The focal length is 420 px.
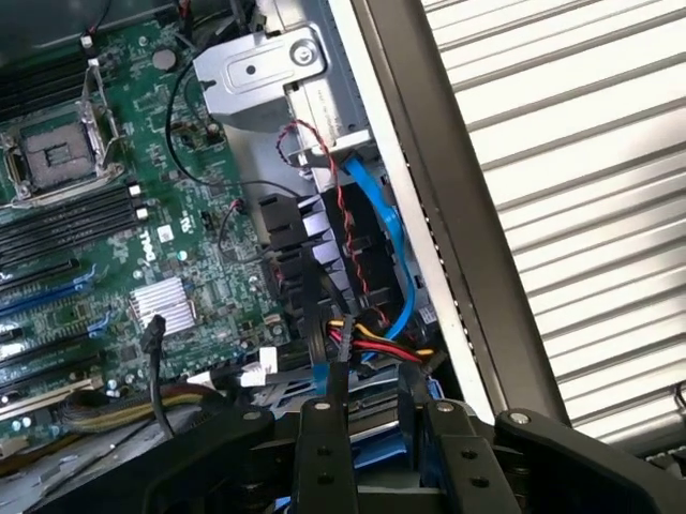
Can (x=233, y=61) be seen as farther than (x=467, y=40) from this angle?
No

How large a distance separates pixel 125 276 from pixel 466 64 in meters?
0.365

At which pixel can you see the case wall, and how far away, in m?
[428,215], 0.210 m

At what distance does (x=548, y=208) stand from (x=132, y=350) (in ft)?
1.296

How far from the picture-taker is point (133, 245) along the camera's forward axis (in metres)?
0.365

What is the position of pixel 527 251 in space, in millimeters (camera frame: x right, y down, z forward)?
(172, -10, 391)

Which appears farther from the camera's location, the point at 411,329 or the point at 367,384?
the point at 411,329

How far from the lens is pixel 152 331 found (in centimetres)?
30.2

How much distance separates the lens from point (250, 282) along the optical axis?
363 mm

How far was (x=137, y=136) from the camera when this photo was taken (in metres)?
0.370

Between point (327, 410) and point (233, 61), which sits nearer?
point (327, 410)

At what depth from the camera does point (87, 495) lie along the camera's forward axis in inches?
2.89

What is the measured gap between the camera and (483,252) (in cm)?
20.7

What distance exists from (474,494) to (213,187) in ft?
1.117

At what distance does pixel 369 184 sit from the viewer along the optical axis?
0.226 meters

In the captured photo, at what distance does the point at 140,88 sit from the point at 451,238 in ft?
1.046

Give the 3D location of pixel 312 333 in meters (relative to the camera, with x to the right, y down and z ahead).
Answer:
(-0.014, 0.033, 0.193)

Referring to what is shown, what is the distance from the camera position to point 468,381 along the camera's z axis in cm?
20.6
